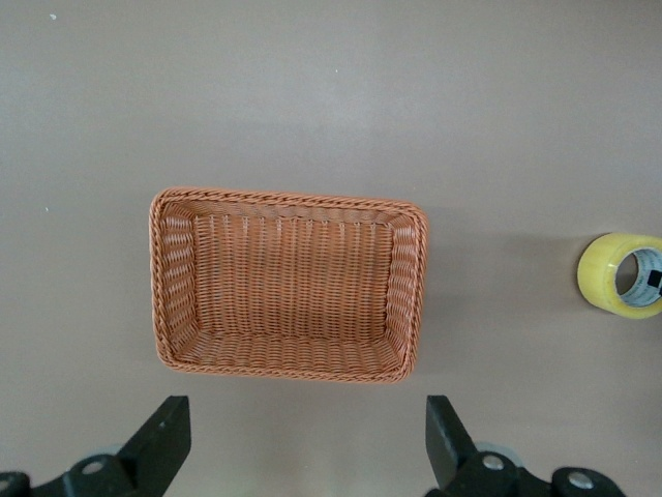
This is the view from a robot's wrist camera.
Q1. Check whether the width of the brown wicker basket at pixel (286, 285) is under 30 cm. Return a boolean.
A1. True

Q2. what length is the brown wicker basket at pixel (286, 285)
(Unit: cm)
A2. About 34 cm

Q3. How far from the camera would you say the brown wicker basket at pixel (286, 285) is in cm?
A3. About 57 cm

